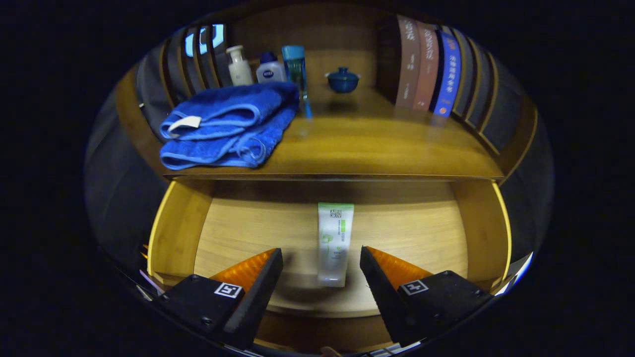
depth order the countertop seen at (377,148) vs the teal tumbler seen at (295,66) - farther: The teal tumbler.
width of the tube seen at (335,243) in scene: 45 millimetres.
